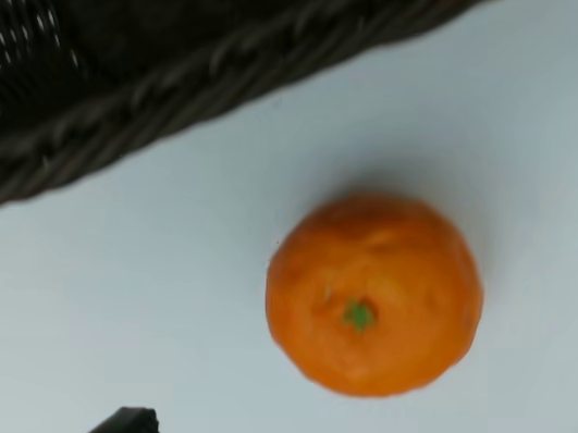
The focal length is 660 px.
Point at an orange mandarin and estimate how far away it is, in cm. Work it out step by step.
Location: (372, 294)
Opposite edges: (270, 329), (474, 261)
Span in the image = √((474 - 270)² + (329 - 261)²) = 215 px
Physical span ≈ 7.1 cm
Depth = focal length × physical span / span in the image = 660 × 7.1 / 215 = 21.8 cm
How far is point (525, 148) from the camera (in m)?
0.24
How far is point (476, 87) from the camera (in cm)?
23.3
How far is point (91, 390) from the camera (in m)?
0.29
